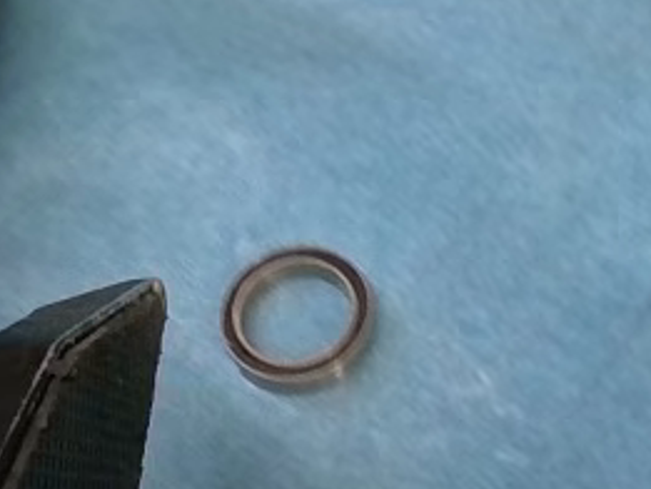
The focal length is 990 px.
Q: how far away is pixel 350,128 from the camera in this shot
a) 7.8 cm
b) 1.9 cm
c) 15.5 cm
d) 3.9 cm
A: c
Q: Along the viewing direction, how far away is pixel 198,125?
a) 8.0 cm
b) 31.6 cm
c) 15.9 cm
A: c
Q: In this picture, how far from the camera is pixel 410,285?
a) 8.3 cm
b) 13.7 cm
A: b
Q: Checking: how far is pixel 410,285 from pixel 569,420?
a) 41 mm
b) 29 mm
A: b
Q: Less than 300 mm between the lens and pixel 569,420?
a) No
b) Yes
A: b
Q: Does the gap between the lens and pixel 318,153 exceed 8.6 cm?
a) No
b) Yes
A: b
